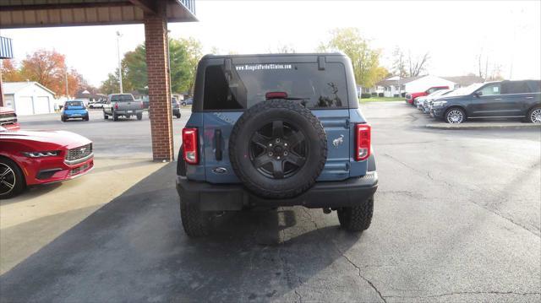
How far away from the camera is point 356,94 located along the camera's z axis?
405 cm

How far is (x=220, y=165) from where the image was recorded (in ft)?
12.7

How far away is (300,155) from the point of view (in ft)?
12.0

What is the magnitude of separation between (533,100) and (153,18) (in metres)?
15.7

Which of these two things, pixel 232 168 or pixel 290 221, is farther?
pixel 290 221

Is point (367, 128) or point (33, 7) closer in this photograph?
point (367, 128)

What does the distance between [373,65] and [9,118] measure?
77143mm

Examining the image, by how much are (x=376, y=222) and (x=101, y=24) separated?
9.80 m

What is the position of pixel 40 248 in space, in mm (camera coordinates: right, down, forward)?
(-2524, 1065, 4406)

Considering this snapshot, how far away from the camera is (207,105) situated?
3.90 m

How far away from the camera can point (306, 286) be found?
3.32 m

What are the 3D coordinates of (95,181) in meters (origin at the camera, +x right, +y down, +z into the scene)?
(-3.38, 0.59, 7.79)

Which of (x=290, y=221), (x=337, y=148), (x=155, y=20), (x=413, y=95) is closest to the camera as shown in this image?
(x=337, y=148)

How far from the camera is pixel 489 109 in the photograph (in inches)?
685

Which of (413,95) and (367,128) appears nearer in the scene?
(367,128)

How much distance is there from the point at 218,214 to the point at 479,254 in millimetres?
3036

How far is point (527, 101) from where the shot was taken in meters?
17.0

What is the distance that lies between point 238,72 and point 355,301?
2.33 metres

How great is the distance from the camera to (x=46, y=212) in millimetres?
5793

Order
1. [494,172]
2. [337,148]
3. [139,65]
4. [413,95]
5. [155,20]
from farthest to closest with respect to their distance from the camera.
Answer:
1. [139,65]
2. [413,95]
3. [155,20]
4. [494,172]
5. [337,148]

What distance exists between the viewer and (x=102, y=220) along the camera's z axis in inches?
211

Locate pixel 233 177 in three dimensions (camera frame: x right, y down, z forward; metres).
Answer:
(-0.35, 0.25, 3.88)

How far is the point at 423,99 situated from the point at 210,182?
86.6 feet
